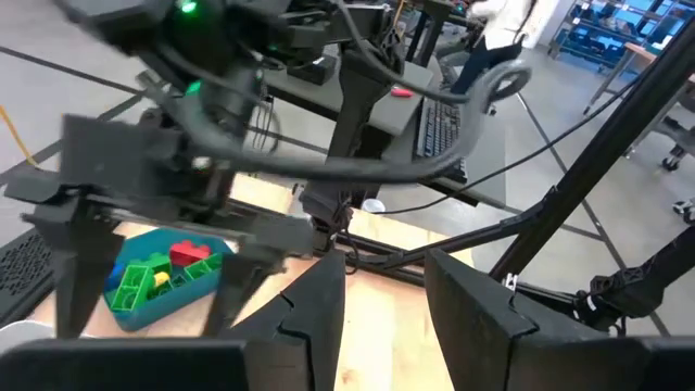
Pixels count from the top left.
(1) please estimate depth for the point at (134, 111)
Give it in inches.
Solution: I'd estimate 92.3 inches.
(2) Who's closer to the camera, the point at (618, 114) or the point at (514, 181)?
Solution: Looks like the point at (618, 114).
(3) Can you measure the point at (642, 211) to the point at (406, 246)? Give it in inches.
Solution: About 135.6 inches.
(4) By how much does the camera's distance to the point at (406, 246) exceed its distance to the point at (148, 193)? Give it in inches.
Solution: About 24.7 inches.
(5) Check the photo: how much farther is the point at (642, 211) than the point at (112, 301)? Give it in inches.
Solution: Approximately 104.8 inches.
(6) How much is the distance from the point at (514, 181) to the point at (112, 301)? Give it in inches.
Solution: Estimated: 118.6 inches.
